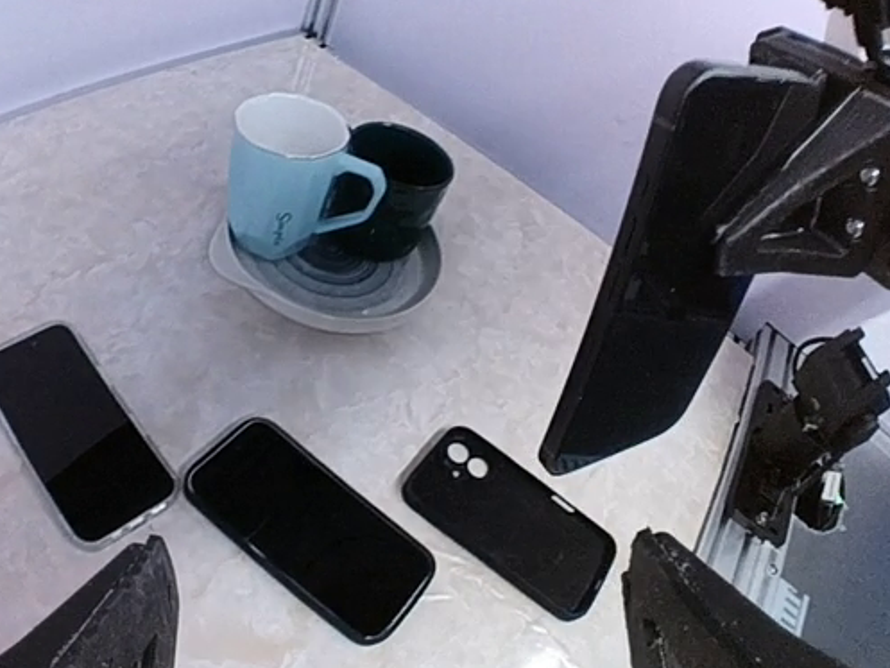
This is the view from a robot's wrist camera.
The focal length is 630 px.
Suppose two copies of the phone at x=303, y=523 slid sideways at the same speed in opposite directions. Which way, left or right, is the one that exits the photo last going?
=> Right.
Is it wrong to say the light blue mug at x=278, y=137 isn't to the left of the dark mug at x=414, y=163?
=> Yes.
If the image were flipped left-to-right, on which side of the light blue mug at x=278, y=137 would the dark mug at x=414, y=163 be, right or left?
=> Left.
Raising the minimum range of a depth filter until one of the phone or the dark mug at x=414, y=163 is dropped, which goes first?
=> The phone.
A puck slides from the phone horizontally toward the right border of the image. Will it go over the image's central vertical line?
=> Yes.
Using a camera frame where z increases straight out from the lens, is the z value of the dark mug at x=414, y=163 smaller than that of the phone?
=> No.
